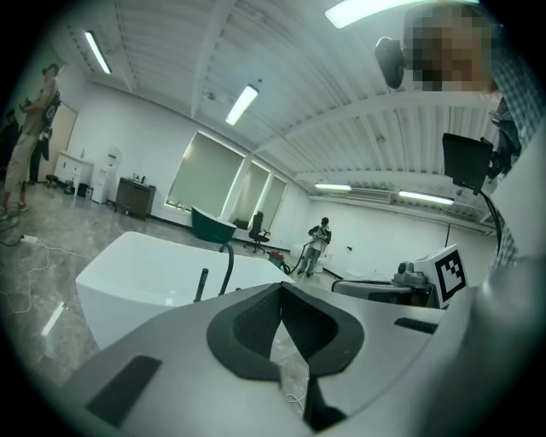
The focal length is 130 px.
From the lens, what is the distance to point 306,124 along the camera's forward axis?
7.050 feet

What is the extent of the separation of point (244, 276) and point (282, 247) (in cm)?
423.1

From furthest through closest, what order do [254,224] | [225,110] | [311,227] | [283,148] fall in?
[311,227] → [254,224] → [283,148] → [225,110]

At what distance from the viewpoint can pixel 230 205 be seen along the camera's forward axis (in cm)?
414.6

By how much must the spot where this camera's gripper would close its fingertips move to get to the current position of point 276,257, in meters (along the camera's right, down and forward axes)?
(0.010, 0.865, 2.805)

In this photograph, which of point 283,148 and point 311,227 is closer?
point 283,148

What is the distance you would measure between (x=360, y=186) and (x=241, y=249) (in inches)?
168.91

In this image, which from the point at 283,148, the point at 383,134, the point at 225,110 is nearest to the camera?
the point at 383,134

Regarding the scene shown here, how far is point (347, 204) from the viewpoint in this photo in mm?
4673

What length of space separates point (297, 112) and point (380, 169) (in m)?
2.351

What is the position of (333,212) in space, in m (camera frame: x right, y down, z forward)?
(2.358, -0.204, 5.069)

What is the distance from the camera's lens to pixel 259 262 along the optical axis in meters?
1.649

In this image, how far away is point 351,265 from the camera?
3985mm

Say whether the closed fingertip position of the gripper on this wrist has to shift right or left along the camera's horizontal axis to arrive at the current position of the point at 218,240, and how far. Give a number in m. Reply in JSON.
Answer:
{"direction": "left", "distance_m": 1.609}

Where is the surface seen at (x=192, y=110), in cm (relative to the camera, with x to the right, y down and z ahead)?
(-209.1, -268.8, 232.2)

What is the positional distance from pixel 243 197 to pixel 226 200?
1.950 feet

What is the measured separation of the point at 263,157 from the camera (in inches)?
160.67

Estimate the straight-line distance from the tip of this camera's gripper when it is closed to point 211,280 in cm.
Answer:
145.0

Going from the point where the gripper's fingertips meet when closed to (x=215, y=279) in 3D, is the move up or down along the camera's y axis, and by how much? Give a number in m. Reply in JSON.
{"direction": "down", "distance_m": 0.619}

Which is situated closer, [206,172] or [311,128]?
[311,128]

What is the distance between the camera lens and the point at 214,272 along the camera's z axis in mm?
1255

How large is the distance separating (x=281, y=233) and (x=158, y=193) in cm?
461.8

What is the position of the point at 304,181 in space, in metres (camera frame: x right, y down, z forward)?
(1.170, -1.526, 5.199)

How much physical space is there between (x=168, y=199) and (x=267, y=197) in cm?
333.2

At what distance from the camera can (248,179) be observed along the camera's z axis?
4348 mm

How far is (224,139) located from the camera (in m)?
3.614

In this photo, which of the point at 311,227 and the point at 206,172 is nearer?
the point at 206,172
